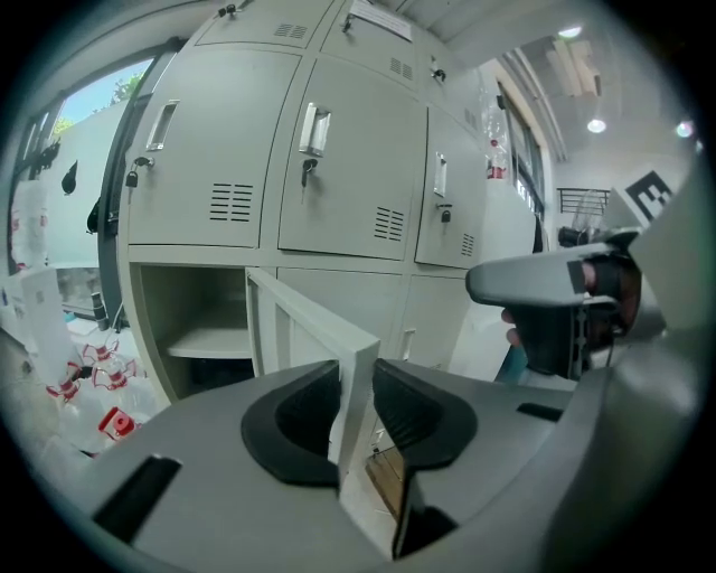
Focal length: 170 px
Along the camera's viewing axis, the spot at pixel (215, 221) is 22 cm out.
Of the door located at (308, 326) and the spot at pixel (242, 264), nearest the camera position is the door located at (308, 326).
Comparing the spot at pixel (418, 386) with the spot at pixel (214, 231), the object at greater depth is the spot at pixel (214, 231).
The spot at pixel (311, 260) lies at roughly 29 cm from the camera.
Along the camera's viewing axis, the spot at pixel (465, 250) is 45 cm out.
